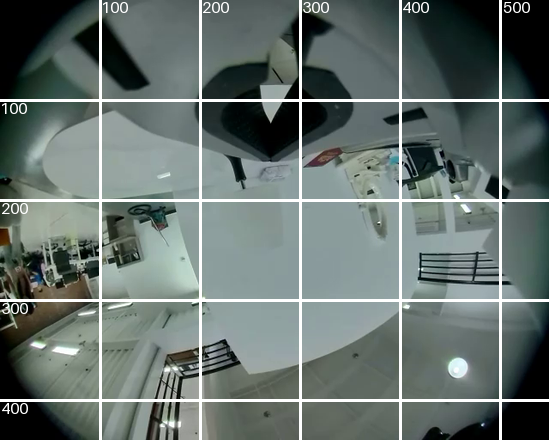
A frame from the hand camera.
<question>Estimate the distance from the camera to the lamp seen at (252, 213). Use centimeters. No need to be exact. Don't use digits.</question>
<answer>thirty-two centimetres</answer>
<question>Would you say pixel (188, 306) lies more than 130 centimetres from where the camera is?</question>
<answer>yes</answer>
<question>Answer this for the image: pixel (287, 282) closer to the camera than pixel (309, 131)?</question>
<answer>no</answer>
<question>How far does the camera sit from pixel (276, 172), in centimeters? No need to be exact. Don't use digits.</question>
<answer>sixty-nine centimetres</answer>
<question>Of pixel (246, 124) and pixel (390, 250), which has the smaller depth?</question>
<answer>pixel (246, 124)</answer>
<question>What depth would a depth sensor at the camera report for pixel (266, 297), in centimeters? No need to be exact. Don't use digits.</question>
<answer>seventy centimetres</answer>
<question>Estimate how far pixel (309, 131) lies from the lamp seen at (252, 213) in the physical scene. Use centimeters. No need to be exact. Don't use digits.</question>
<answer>twenty-six centimetres</answer>
